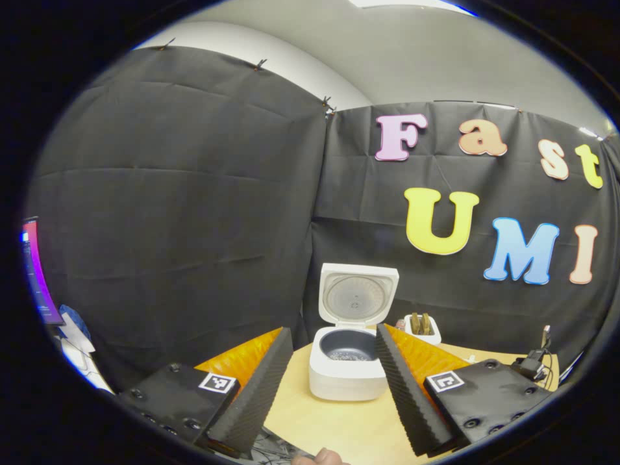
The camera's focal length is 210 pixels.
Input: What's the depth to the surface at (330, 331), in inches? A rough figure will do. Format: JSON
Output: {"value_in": 25}
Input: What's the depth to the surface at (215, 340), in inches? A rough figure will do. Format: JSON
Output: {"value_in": 30}
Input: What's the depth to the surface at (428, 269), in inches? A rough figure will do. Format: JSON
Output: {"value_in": 34}
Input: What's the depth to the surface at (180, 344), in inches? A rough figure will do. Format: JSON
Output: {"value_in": 25}
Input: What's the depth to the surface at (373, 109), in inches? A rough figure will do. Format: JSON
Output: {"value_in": 44}
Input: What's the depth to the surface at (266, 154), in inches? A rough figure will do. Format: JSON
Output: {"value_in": 38}
